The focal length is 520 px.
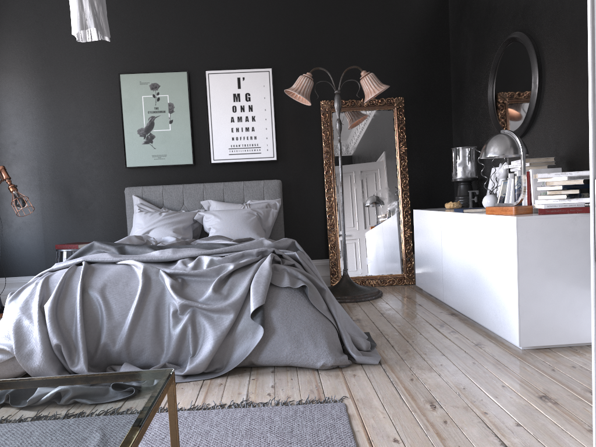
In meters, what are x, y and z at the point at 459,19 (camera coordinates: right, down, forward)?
(1.80, -2.39, 5.75)

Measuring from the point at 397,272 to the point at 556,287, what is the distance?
2765 mm

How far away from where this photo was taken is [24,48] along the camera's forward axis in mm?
5850

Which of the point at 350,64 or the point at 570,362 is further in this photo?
the point at 350,64

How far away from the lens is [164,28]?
591 cm

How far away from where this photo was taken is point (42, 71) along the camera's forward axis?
5.88 metres

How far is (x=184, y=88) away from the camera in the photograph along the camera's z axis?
19.4 feet

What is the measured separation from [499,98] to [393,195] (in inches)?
65.8

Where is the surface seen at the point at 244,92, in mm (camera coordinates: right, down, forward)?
(-621, -1627, 5954)

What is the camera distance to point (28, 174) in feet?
19.5

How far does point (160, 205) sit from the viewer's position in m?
5.87

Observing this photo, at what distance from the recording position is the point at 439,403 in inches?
103

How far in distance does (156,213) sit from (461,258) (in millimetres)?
3114

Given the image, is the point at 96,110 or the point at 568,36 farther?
the point at 96,110

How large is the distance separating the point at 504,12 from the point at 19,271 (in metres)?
5.82

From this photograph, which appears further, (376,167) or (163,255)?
(376,167)

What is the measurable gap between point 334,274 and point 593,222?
13.8 feet

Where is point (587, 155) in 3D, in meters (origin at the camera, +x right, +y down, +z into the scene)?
(2.00, -0.54, 3.56)

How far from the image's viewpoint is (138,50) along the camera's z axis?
233 inches

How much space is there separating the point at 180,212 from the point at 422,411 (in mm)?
3701

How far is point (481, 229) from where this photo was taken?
3828 millimetres

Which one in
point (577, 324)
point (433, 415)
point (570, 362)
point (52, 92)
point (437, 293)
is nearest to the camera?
point (433, 415)

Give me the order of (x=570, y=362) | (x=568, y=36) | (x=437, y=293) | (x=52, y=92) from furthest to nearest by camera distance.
(x=52, y=92) > (x=437, y=293) > (x=568, y=36) > (x=570, y=362)
